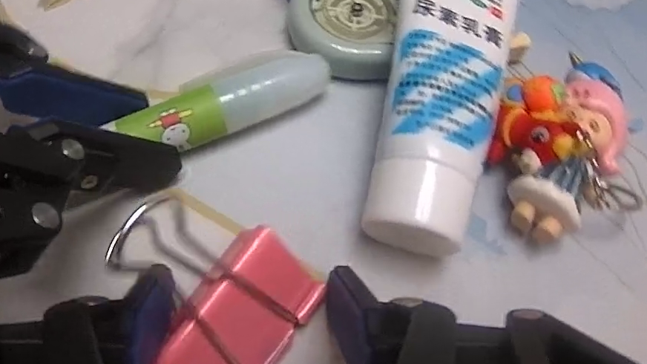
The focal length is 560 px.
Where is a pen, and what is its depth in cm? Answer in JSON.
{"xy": [257, 89], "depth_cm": 18.7}
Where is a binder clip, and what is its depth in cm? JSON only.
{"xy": [233, 330], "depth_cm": 13.4}
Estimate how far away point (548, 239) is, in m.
0.166
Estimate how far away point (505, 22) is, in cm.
18.4
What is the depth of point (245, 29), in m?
0.223
